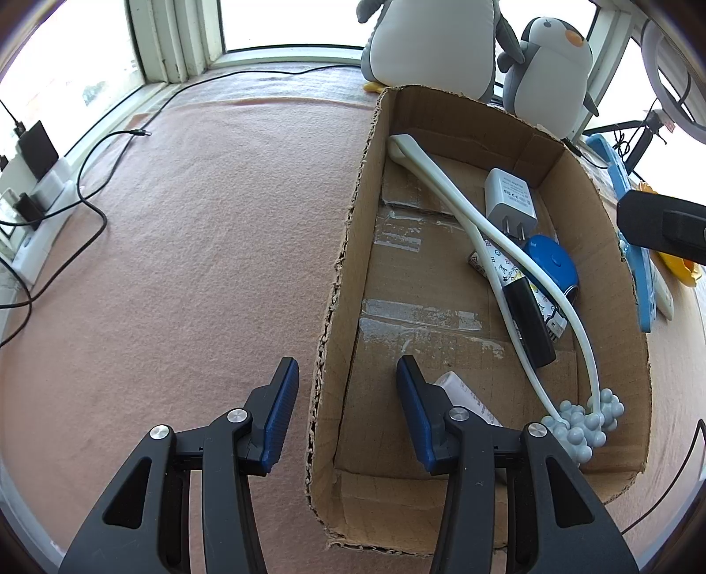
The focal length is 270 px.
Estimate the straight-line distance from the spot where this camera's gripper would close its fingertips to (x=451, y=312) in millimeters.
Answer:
64

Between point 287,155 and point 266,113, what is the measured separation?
0.09 metres

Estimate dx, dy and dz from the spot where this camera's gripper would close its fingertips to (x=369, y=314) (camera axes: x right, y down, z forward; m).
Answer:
(0.011, -0.025, 0.011)

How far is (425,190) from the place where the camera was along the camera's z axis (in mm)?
182

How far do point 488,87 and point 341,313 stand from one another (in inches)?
14.48

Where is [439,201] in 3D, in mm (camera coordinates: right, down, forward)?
(65, -66, 178)

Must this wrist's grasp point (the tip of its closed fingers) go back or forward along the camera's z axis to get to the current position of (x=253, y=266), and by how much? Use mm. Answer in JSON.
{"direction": "forward", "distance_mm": 24}

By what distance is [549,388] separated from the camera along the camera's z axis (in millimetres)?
124

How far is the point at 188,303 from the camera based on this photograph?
0.464 ft

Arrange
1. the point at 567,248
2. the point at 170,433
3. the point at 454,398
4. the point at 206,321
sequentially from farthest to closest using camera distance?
1. the point at 567,248
2. the point at 206,321
3. the point at 454,398
4. the point at 170,433

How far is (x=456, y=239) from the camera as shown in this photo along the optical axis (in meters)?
0.17

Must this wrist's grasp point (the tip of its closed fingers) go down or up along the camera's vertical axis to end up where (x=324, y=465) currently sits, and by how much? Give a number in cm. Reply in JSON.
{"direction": "down", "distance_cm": 2.2}

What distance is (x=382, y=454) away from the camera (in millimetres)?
111

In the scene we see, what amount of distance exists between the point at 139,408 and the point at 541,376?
9.25 inches

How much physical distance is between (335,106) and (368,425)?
29.4 cm

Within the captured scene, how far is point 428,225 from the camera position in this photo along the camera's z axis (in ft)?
0.56

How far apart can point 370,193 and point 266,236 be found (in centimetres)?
7.3

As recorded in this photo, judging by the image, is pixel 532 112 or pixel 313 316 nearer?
pixel 313 316

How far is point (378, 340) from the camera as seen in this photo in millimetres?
135

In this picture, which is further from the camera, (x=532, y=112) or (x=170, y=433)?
(x=532, y=112)

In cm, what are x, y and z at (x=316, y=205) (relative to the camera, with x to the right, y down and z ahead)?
(-2.1, -6.0, 17.7)

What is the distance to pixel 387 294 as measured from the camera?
0.15 meters

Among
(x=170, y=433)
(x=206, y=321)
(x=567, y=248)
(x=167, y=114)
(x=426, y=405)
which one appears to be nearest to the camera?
(x=170, y=433)

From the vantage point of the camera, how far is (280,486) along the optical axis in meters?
0.10

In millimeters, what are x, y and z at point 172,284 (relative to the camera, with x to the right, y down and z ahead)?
(-110, -6, 146)

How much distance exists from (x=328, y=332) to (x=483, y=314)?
10.9 centimetres

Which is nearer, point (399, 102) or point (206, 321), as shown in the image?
point (206, 321)
